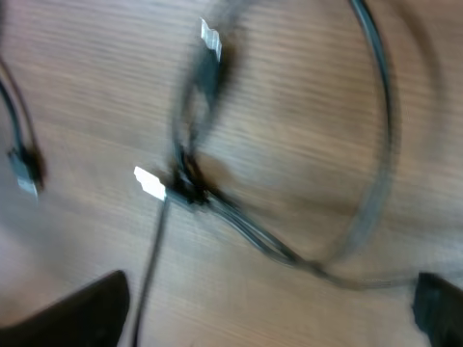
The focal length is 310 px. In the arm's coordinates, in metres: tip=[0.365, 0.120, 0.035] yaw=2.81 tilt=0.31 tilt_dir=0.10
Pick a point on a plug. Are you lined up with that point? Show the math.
Plug: at (25, 158)
Where the gripper would land: (307, 200)
Offset right in the picture ~ -0.163 m
Offset up in the picture ~ -0.006 m (measured parallel to the ground, though from here the point appears above the landing spot)
Picture right, in the arm's axes = (cos(yaw), sin(yaw)) = (cos(2.81), sin(2.81)) = (-0.946, 0.326)
Picture up, in the arm's axes = (-sin(yaw), cos(yaw)) = (-0.326, -0.946)
Move = offset right * picture right + offset up * picture up = -0.163 * (-0.946, 0.326) + (-0.006) * (-0.326, -0.946) = (0.156, -0.047) m
Goal = tip + move = (0.365, 0.120) + (0.156, -0.047) = (0.521, 0.073) m
Length of the move = sqrt(0.156**2 + (-0.047)**2) = 0.163 m
Lined up (within 0.02 m)? 0.163 >= 0.02, so no
